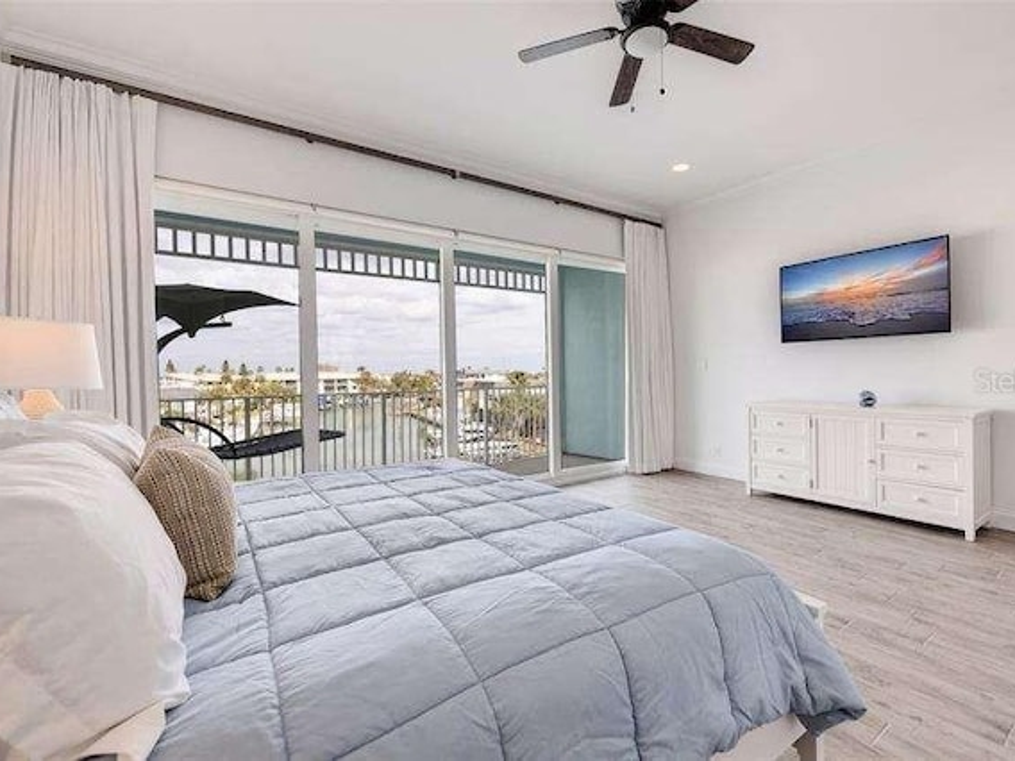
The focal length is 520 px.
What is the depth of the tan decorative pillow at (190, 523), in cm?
116.2
